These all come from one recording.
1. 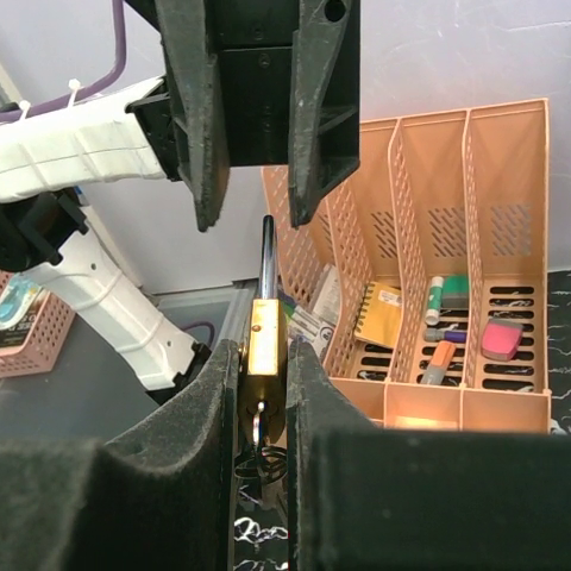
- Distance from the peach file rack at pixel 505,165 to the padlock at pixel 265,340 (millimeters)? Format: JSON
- {"answer_mm": 570}
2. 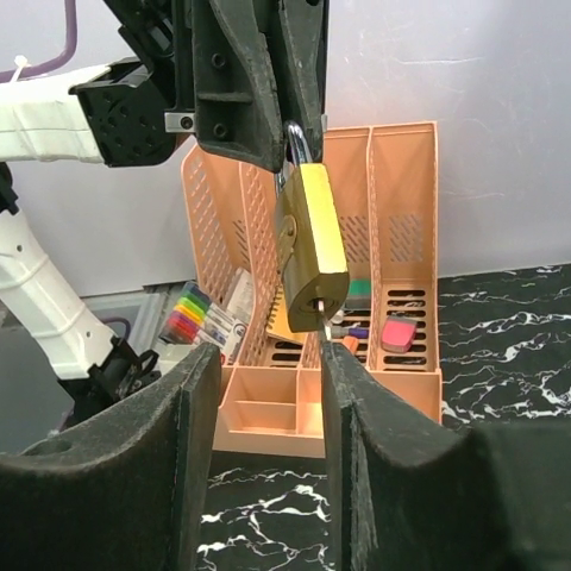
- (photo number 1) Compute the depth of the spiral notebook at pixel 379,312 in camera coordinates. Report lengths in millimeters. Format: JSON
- {"answer_mm": 723}
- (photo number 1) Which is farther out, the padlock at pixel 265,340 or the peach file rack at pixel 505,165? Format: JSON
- {"answer": "peach file rack"}
